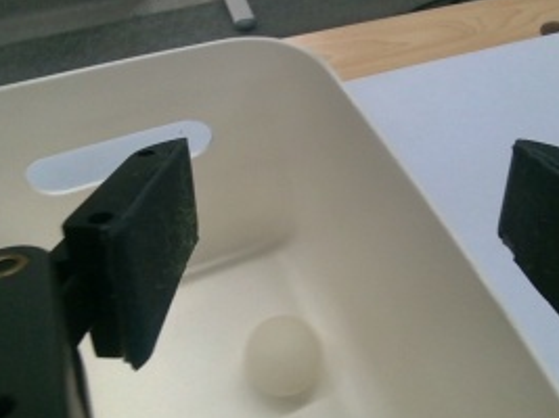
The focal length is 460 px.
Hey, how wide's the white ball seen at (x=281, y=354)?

43 mm

